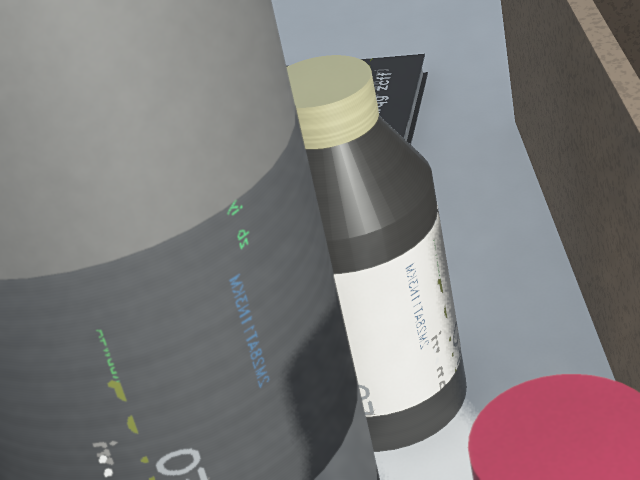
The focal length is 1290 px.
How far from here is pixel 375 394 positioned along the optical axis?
1.269 feet

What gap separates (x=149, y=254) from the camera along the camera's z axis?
231 mm

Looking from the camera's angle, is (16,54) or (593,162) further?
(593,162)

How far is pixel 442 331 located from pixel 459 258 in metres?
0.091

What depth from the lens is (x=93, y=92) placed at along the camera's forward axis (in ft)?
0.698

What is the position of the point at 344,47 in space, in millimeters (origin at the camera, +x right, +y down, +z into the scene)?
(12, -96, 640)

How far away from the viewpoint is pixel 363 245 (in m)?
0.357

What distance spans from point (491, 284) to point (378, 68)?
16.5cm

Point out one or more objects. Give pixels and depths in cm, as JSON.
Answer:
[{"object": "bottle", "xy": [382, 253], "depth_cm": 36.0}]

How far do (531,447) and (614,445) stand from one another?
1.2 centimetres

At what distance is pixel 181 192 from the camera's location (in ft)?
0.751

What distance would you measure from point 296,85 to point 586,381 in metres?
0.173

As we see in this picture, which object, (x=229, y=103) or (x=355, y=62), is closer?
(x=229, y=103)

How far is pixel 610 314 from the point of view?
39.1 cm

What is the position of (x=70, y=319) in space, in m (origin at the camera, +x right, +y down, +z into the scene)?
(-0.045, 0.014, 0.235)

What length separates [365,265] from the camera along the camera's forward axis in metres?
0.361

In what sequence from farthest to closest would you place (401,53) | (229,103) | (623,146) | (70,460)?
(401,53)
(623,146)
(70,460)
(229,103)

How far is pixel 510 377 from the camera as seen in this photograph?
417 millimetres
